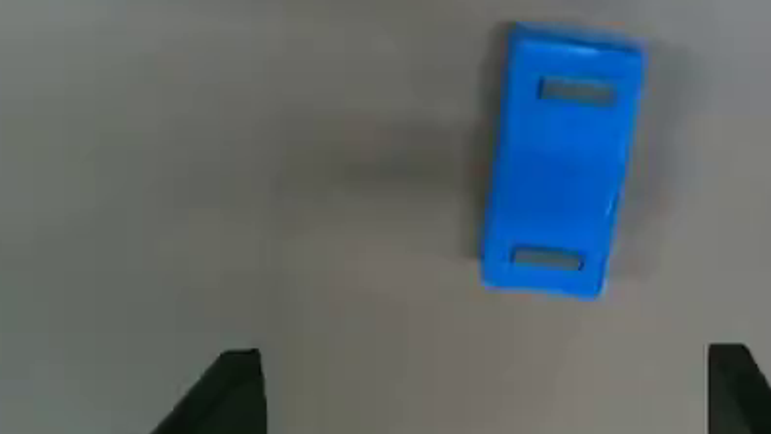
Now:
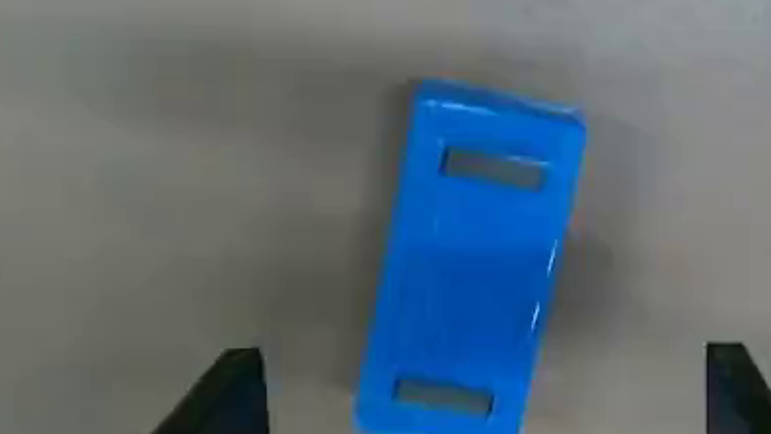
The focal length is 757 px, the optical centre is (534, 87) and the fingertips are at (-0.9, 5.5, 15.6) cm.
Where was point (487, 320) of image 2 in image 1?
[576, 203]
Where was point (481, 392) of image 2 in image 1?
[574, 254]
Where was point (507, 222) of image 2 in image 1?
[586, 134]
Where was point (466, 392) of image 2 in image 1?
[563, 254]
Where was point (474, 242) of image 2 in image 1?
[563, 148]
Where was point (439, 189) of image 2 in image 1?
[536, 111]
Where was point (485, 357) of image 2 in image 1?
[576, 230]
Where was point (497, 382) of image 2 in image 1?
[585, 248]
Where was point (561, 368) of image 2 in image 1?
[631, 235]
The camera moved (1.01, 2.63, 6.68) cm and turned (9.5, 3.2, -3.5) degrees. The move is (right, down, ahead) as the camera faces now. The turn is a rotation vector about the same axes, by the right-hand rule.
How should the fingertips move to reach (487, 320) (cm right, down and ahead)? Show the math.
In image 1: (576, 203)
Lens distortion: small
Corrected for the turn = (576, 203) rotated by (-9.5, -3.2, 3.5) degrees = (523, 337)
Parallax in x = 523 - 487 = 36 px
Pixels from centre = 523 - 534 = -11 px
Depth = (focal length * move right - pixels from centre * move ahead) / parallax = (757 * 1.01 - (-11) * 6.68) / 36 = (764.57 - (-73.48)) / 36 = 838.05 / 36 = 23.3 cm
Right of the camera = (x - centre x) * depth / focal length = (487 - 534) * 23.3 / 757 = -1.4 cm
Down from the camera = (y - centre y) * depth / focal length = (320 - 87) * 23.3 / 757 = 7.2 cm
Offset = (right, down, depth) - fingertips = (-1.4, 7.2, 23.3) - (-0.9, 5.5, 15.6) = (-0.5, 1.7, 7.7) cm
If I closed now, would that point be between the fingertips? no
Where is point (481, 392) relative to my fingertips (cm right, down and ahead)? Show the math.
In image 1: (574, 254)
Lens distortion: small
Corrected for the turn = (574, 254) rotated by (-9.5, -3.2, 3.5) degrees = (518, 393)
Parallax in x = 518 - 481 = 37 px
Pixels from centre = 518 - 534 = -16 px
Depth = (focal length * move right - pixels from centre * move ahead) / parallax = (757 * 1.01 - (-16) * 6.68) / 37 = (764.57 - (-106.88)) / 37 = 871.45 / 37 = 23.6 cm
Right of the camera = (x - centre x) * depth / focal length = (481 - 534) * 23.6 / 757 = -1.7 cm
Down from the camera = (y - centre y) * depth / focal length = (392 - 87) * 23.6 / 757 = 9.5 cm
Offset = (right, down, depth) - fingertips = (-1.7, 9.5, 23.6) - (-0.9, 5.5, 15.6) = (-0.8, 4.0, 8.0) cm
If I closed now, would that point be between the fingertips? no
